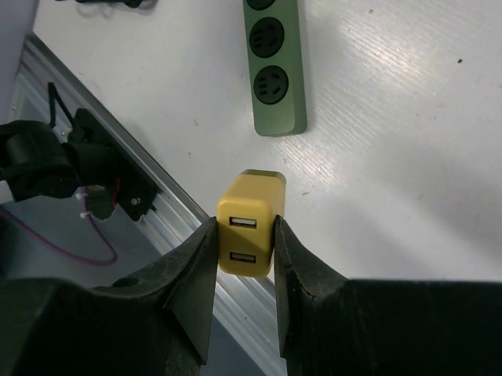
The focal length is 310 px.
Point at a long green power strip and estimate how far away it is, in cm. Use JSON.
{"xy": [272, 25], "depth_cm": 28.5}
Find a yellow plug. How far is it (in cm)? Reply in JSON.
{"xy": [249, 205], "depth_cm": 13.1}
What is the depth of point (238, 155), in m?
0.36
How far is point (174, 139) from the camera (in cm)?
40.5
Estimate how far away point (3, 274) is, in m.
0.72
